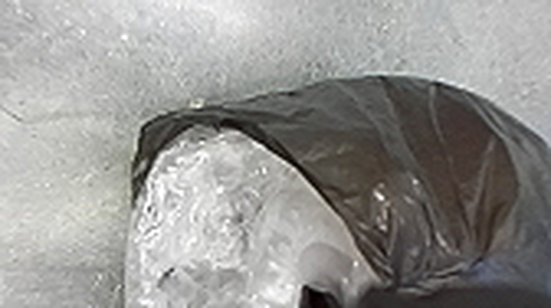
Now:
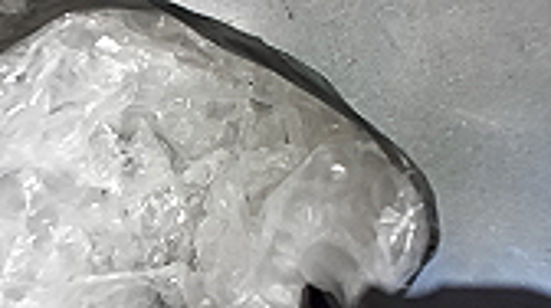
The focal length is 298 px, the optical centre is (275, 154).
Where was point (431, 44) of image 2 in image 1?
[501, 41]
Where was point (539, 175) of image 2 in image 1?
out of view
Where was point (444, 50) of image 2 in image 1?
[516, 51]
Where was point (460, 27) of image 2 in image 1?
[538, 19]
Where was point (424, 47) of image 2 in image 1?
[493, 45]
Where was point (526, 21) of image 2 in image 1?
out of view
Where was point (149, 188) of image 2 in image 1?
out of view
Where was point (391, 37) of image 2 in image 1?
[452, 29]
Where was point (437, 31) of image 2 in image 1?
[511, 23]
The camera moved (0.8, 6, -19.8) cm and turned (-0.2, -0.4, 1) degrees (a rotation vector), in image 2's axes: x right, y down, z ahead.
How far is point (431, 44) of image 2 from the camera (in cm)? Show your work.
In image 1: (501, 41)
Lens distortion: small
Corrected for the turn = (501, 41) rotated by (0.2, 0.4, -1) degrees = (503, 35)
Shift in x = 503 - 431 = 72 px
Pixels from centre = 503 - 275 = 228 px
Depth = (focal length * move right - pixels from centre * move ahead) / shift = (298 * 0.8 - 228 * (-19.8)) / 72 = (238.4 - (-4514.4)) / 72 = 4752.8 / 72 = 66.0 cm
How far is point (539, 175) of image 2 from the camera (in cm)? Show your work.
In image 1: out of view, so can't triangulate
Depth: about 93.6 cm
